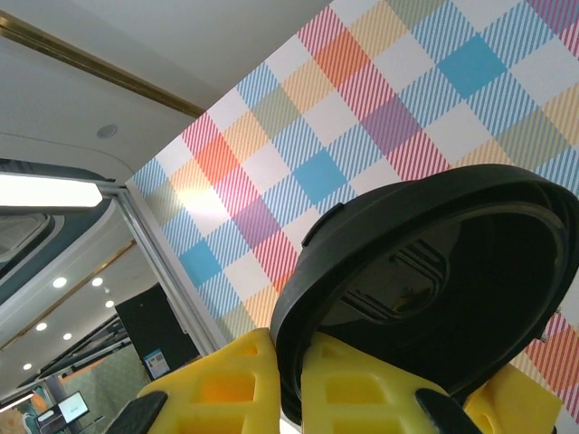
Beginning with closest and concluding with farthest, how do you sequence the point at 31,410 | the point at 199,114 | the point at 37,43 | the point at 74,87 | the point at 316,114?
the point at 316,114, the point at 37,43, the point at 74,87, the point at 199,114, the point at 31,410

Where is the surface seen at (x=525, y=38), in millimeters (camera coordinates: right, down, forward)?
(419, -314, 615)

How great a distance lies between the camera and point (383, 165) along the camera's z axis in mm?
693

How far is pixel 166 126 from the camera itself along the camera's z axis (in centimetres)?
242.2

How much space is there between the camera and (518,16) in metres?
0.616

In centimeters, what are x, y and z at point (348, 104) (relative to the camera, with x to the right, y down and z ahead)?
(12.6, -22.7, 70.6)

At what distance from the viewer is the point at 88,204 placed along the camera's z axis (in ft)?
2.381

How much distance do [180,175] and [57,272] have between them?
3.422 metres

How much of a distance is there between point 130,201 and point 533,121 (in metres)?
0.860

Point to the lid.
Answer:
(434, 279)

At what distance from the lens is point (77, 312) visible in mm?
3860

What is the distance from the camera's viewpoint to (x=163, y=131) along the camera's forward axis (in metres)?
2.466

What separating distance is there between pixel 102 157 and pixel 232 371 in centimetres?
262.0

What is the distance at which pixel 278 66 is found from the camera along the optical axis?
0.746 meters

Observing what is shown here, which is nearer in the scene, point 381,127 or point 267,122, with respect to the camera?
point 381,127

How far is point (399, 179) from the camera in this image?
27.01 inches

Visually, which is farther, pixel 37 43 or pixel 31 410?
pixel 31 410

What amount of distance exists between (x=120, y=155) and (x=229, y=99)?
195.7cm
